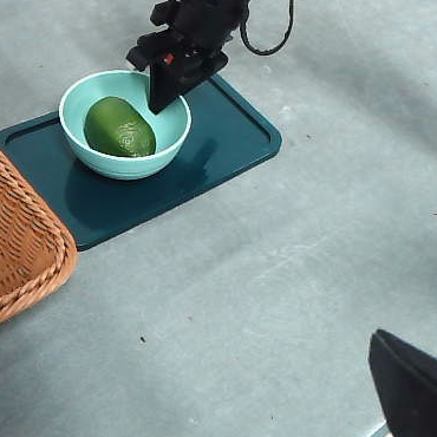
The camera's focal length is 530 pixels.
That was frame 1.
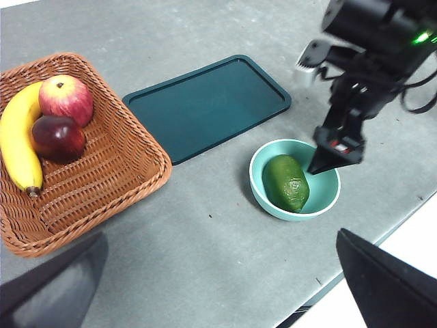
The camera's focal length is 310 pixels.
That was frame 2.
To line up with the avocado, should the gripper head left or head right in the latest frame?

Right

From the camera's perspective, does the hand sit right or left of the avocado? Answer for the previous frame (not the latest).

Right

